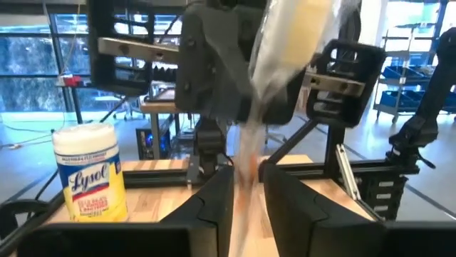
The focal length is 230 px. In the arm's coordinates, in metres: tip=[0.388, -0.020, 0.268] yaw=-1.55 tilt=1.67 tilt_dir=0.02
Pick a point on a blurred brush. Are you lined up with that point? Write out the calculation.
Blurred brush: pixel (249, 171)
Where the gripper would land if it went straight down: (250, 171)
Gap right in the image ≈ -0.001 m
Gap up in the image ≈ -0.007 m
Image right, in the arm's axes = (cos(yaw), sin(yaw)) = (cos(-1.55), sin(-1.55)) = (0.021, -1.000)
Image up, in the arm's axes = (-sin(yaw), cos(yaw)) = (1.000, 0.021)
Move = gap right × image right + gap up × image up = -0.001 × (0.021, -1.000) + (-0.007) × (1.000, 0.021) = (-0.007, 0.001) m
Target = tip + move = (0.388, -0.020) + (-0.007, 0.001) = (0.381, -0.019) m
Distance to move = √((-0.007)² + 0.001²) = 0.007 m
Lined up (within 0.02 m)? 0.007 < 0.02, so yes
